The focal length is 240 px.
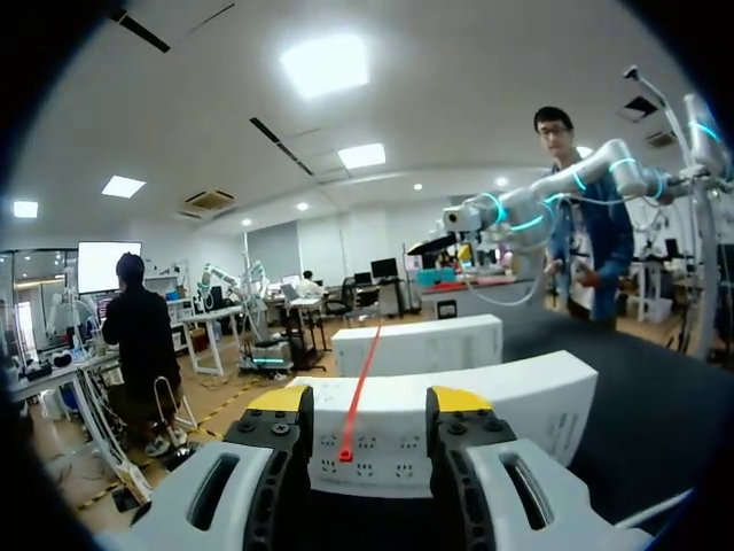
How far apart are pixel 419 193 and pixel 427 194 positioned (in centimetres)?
24.4

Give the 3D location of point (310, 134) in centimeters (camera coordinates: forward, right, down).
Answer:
(234.1, -71.1, -170.5)

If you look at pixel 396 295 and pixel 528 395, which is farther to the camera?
pixel 396 295

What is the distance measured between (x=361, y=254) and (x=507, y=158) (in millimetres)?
3563

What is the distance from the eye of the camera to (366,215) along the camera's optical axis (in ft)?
16.898

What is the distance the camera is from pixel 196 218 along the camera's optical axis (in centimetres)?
372.2

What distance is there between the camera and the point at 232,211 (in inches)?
157.55

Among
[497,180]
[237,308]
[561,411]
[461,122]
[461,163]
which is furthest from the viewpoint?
[497,180]

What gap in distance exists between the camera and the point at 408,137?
2712 mm

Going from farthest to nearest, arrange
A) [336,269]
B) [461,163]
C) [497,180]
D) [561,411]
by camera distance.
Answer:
[336,269] → [497,180] → [461,163] → [561,411]

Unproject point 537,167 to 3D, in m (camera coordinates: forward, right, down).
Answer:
(3.561, 3.242, -2.301)

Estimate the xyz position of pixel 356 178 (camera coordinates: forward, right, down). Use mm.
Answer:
(3791, -273, -1761)

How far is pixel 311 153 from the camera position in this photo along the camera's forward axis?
109.55 inches

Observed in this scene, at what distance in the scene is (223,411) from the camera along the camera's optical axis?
1575 mm

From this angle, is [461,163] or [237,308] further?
[461,163]

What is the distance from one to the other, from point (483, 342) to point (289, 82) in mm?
2236

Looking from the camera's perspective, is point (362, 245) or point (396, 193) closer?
point (396, 193)

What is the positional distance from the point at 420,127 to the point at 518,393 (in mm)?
3125

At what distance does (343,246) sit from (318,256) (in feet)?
2.061

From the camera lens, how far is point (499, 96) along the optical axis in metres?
1.743

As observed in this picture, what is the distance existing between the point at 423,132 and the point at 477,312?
2.300m

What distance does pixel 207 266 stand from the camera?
2.198 m

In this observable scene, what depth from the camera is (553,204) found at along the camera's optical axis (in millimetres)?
714
